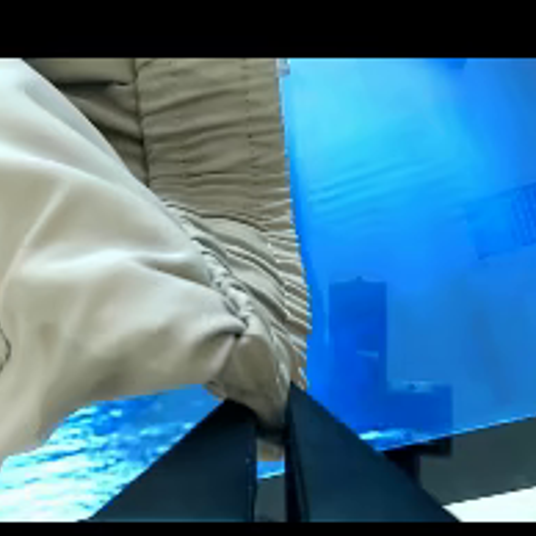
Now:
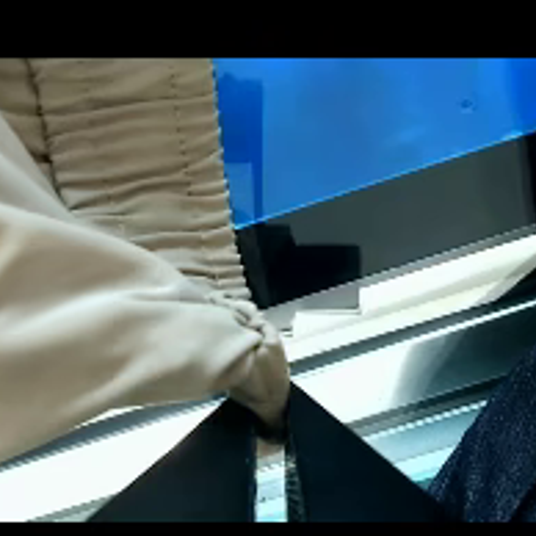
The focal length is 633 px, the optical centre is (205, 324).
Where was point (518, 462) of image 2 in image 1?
out of view
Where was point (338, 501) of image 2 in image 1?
on the gripper
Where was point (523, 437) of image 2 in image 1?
out of view
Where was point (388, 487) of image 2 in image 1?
on the gripper
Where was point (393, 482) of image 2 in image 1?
on the gripper
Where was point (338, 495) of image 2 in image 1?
on the gripper
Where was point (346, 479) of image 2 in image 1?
on the gripper
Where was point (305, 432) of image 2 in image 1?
on the gripper
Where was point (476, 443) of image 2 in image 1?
out of view
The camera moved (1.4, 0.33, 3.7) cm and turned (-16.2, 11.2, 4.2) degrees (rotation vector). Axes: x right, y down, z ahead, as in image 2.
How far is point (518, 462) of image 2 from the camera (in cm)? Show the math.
Same point in image 1: out of view, so can't triangulate
Depth ≈ 20.2 cm
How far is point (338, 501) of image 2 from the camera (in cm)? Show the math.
Same point in image 1: it moves with the camera, so can't triangulate
Depth ≈ 10.4 cm
